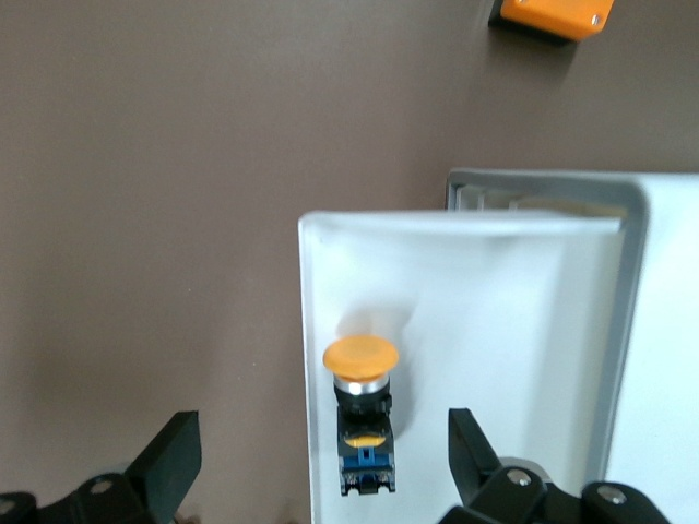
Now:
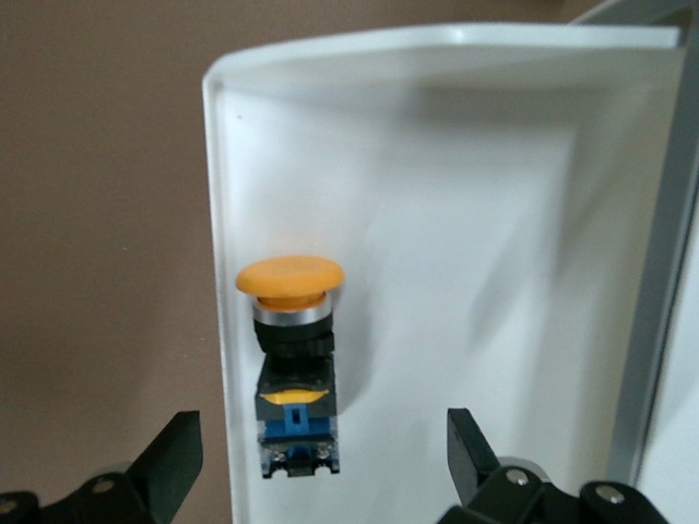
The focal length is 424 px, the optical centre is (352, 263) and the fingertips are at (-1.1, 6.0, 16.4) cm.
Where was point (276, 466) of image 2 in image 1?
[351, 487]
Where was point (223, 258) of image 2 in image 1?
[311, 338]
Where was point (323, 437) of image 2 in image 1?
[385, 467]
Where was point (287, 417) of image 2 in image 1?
[360, 454]
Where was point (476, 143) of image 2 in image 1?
[490, 258]
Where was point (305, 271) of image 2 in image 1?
[372, 354]
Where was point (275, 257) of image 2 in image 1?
[348, 336]
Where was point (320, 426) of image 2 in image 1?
[382, 459]
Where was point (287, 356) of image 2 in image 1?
[360, 413]
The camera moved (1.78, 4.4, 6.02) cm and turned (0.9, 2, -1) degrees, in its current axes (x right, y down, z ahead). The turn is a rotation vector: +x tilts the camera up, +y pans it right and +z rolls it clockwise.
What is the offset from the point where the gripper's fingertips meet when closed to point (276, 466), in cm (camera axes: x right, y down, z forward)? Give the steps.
Match in image 1: (351, 487)
Lens distortion: small
Corrected for the turn = (351, 487) rotated by (-0.9, -2, 1) degrees = (332, 496)
Disparity in x = 332 - 276 = 56 px
Pixels from centre = 332 - 352 = -20 px
Depth = (focal length · move right - pixels from centre · move ahead) / disparity = (424 · 1.78 - (-20) · 6.02) / 56 = (754.72 - (-120.4)) / 56 = 875.12 / 56 = 15.6 cm
Right of the camera = (x - centre x) · depth / focal length = (276 - 352) · 15.6 / 424 = -2.8 cm
Down from the camera = (y - centre y) · depth / focal length = (466 - 263) · 15.6 / 424 = 7.5 cm
From the fingertips = (right, down, depth) - fingertips = (-2.8, 7.5, 15.6) - (-1.1, 6.0, 16.4) = (-1.7, 1.5, -0.8) cm
Would closing now pinch that exact spot? maybe
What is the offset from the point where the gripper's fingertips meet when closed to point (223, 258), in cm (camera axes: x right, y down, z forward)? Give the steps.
Match in image 1: (311, 338)
Lens distortion: small
Corrected for the turn = (311, 338) rotated by (-0.9, -2, 1) degrees = (294, 344)
Disparity in y = 344 - 258 = 86 px
Pixels from centre = 344 - 263 = 81 px
Depth = (focal length · move down - pixels from centre · move ahead) / disparity = (424 · 4.4 - 81 · 6.02) / 86 = (1865.6 - 487.62) / 86 = 1377.98 / 86 = 16.0 cm
Right of the camera = (x - centre x) · depth / focal length = (223 - 352) · 16.0 / 424 = -4.9 cm
Down from the camera = (y - centre y) · depth / focal length = (258 - 263) · 16.0 / 424 = -0.2 cm
From the fingertips = (right, down, depth) - fingertips = (-4.9, -0.2, 16.0) - (-1.1, 6.0, 16.4) = (-3.8, -6.2, -0.4) cm
Would closing now pinch that exact spot? no
